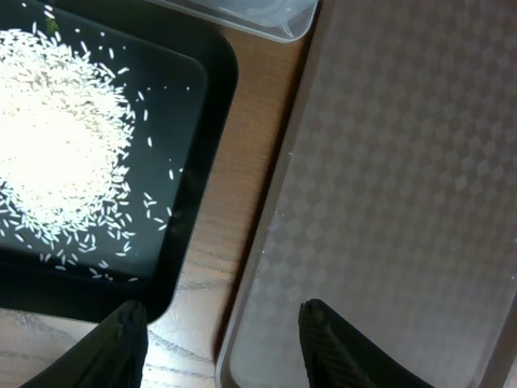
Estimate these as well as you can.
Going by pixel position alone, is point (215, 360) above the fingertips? no
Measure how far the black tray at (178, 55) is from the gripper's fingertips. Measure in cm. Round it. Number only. 19
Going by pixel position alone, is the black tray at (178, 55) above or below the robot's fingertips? above
